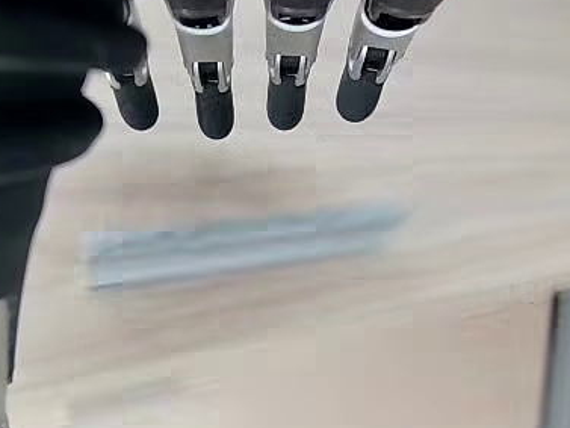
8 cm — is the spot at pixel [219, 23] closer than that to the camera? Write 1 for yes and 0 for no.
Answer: 0
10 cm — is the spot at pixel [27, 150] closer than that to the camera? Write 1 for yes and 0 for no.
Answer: 1
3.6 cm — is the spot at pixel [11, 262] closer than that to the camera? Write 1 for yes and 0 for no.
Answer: 0
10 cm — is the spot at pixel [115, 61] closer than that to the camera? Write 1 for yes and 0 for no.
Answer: 1
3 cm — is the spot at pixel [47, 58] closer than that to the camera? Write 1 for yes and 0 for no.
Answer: 0
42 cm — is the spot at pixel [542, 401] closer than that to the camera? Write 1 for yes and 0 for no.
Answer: 0
